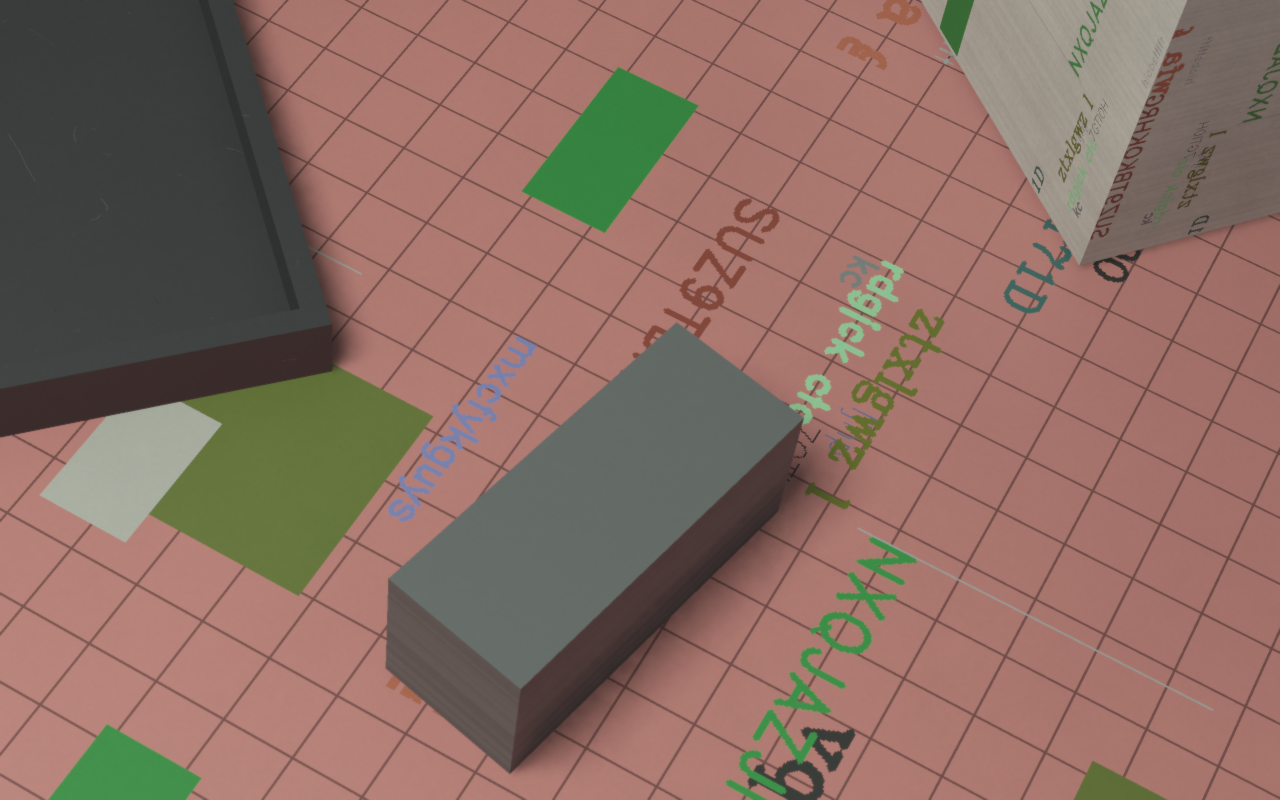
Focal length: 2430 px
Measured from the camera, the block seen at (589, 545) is 34.4 centimeters away.
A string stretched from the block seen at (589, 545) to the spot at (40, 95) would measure 13.6 centimeters.
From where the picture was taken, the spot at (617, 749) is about 35.5 centimeters away.
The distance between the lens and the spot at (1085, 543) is 38.4 centimeters.
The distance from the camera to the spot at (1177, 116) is 38.8 centimeters.
